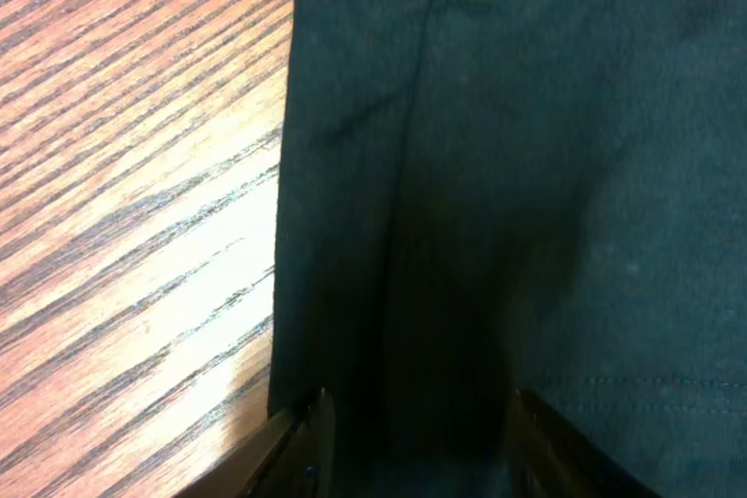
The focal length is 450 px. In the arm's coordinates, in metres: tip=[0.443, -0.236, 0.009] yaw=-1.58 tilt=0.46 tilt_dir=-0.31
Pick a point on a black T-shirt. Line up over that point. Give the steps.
Black T-shirt: pixel (603, 208)
Where the gripper would land: (415, 408)
Gap right in the image: about 0.041 m
Gap up in the image: about 0.043 m
Image right, in the arm's axes = (cos(yaw), sin(yaw)) = (cos(-1.58), sin(-1.58)) = (-0.009, -1.000)
Image up, in the arm's axes = (-sin(yaw), cos(yaw)) = (1.000, -0.009)
Move = gap right * image right + gap up * image up = 0.041 * (-0.009, -1.000) + 0.043 * (1.000, -0.009) = (0.043, -0.041) m
New position = tip + move = (0.443, -0.236) + (0.043, -0.041) = (0.486, -0.277) m
Length of the move = sqrt(0.043^2 + (-0.041)^2) = 0.059 m
Already lined up (within 0.02 m)? 0.059 >= 0.02, so no
